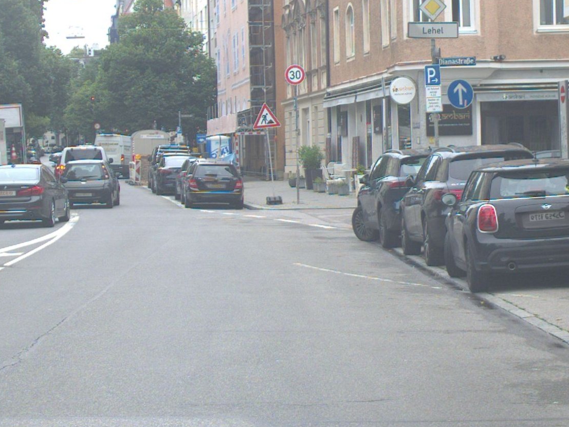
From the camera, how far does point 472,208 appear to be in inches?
841

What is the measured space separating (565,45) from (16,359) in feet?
131

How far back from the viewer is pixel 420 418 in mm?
10479

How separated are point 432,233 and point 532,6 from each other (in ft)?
89.9

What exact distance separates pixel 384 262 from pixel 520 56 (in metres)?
26.4

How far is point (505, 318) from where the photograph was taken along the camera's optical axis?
17144 millimetres

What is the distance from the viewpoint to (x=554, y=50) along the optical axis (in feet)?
170

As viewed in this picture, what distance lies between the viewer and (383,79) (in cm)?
5987

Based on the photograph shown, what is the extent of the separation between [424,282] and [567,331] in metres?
6.17

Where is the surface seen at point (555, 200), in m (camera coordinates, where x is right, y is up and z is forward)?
(2.96, 0.14, 19.30)

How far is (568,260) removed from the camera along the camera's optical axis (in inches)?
753

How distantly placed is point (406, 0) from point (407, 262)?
27686mm

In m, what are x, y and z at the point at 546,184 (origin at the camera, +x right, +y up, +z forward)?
(2.92, 0.32, 19.72)

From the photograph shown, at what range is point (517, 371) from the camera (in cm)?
1276

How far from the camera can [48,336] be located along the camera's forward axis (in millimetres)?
15417

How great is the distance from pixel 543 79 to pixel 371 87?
40.2ft

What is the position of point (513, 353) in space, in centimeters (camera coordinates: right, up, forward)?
(182, -110, 1414)

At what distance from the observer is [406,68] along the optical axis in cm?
5637
